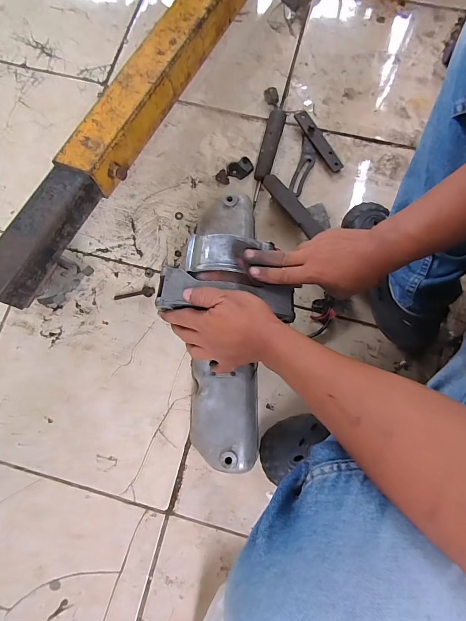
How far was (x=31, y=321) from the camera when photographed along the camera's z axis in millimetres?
633

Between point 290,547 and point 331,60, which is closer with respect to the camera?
point 290,547

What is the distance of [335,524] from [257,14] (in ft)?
3.43

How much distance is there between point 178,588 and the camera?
53.5 centimetres

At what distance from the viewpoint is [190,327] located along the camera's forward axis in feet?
1.34

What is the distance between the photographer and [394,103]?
0.74 metres

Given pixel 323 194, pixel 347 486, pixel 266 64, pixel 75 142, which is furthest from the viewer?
pixel 266 64

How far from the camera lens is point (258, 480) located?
0.58 meters

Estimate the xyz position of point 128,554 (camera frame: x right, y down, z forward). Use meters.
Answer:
(-0.172, 0.401, 0.544)

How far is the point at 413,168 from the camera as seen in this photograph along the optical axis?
1.614ft

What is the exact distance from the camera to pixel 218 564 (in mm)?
543

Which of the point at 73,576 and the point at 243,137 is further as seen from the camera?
the point at 243,137

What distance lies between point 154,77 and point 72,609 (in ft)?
2.87

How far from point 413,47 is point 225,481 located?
103.4cm

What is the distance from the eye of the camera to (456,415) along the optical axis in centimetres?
22.0

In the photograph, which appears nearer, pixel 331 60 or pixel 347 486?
pixel 347 486

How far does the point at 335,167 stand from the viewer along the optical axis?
2.322ft

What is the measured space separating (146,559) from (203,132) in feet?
2.73

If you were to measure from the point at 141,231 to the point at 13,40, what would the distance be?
1.915ft

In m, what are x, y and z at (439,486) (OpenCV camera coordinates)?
(0.119, 0.101, 0.192)

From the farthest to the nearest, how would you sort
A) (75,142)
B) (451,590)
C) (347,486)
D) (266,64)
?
(266,64)
(75,142)
(347,486)
(451,590)

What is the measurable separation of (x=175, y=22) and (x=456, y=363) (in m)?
0.70

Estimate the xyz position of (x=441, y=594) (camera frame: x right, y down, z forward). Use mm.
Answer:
(114, 154, 180)
